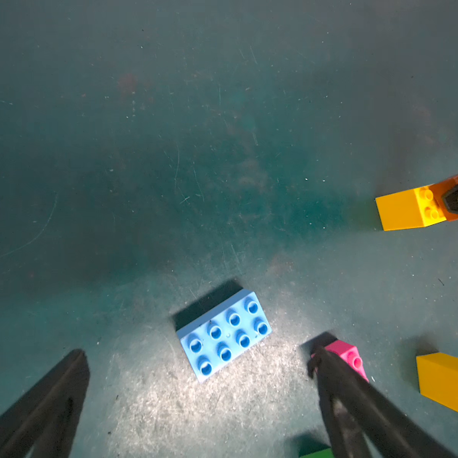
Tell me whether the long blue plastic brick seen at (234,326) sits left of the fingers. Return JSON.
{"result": false}
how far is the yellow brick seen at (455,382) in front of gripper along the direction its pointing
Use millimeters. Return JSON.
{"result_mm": 70}
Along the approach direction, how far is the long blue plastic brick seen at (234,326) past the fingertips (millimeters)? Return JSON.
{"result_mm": 66}
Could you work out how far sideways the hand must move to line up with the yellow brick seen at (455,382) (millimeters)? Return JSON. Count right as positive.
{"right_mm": 209}
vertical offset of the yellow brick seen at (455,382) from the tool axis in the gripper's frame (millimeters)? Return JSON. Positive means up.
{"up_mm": -117}
